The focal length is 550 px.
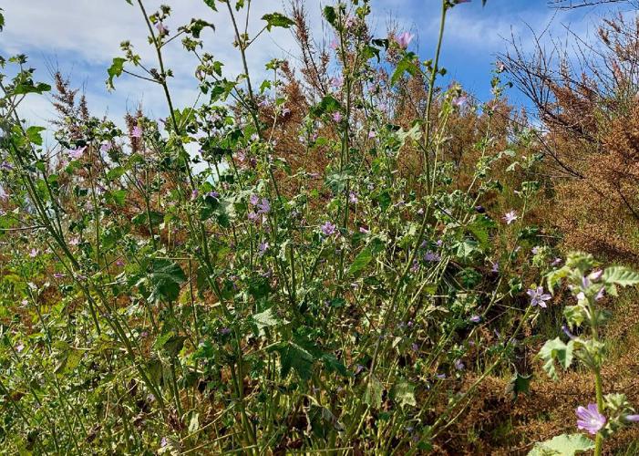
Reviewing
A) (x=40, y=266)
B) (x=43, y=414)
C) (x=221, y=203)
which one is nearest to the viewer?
(x=221, y=203)

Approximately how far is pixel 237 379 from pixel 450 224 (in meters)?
0.96

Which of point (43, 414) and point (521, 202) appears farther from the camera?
point (521, 202)

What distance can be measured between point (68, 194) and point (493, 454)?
4592 millimetres

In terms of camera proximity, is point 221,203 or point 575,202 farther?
point 575,202

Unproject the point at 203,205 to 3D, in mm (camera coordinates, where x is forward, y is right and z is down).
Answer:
(1689, -356, -69)

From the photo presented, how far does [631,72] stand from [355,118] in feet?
9.18

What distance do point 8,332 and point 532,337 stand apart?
2075 millimetres

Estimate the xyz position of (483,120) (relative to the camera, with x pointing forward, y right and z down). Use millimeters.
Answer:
(6953, 2075, -1355)

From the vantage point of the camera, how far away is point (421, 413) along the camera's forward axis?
2225 millimetres

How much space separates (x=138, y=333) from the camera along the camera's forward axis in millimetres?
2199

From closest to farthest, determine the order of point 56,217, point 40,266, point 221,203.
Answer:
point 221,203 < point 56,217 < point 40,266

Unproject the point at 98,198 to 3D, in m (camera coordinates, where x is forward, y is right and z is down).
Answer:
(2.43, -0.97, -0.13)

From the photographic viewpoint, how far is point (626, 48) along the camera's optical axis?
530cm

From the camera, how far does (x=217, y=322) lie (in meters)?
1.82

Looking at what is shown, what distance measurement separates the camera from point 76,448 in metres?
2.08

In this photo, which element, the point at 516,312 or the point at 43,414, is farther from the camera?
the point at 516,312

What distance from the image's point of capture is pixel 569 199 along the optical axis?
3482 mm

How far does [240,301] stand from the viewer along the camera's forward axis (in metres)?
1.96

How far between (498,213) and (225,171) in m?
2.94

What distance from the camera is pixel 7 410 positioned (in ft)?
7.55

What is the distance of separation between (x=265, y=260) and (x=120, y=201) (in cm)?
63

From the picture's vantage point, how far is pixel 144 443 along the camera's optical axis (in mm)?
2240
